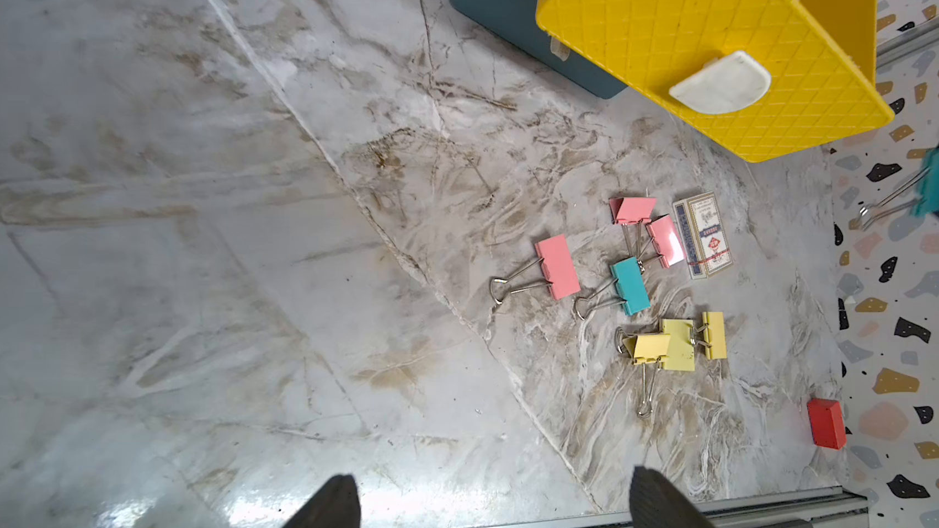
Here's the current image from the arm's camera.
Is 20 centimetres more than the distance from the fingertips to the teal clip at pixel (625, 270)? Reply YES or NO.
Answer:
NO.
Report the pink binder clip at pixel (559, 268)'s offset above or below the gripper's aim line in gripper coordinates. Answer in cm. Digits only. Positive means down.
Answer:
4.9
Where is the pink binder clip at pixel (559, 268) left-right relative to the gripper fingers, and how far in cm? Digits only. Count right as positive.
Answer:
5.5
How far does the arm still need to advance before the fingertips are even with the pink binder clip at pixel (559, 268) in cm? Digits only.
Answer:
23.1
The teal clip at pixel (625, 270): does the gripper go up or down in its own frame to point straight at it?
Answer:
down
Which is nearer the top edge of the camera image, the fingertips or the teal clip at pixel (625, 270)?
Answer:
The teal clip at pixel (625, 270).
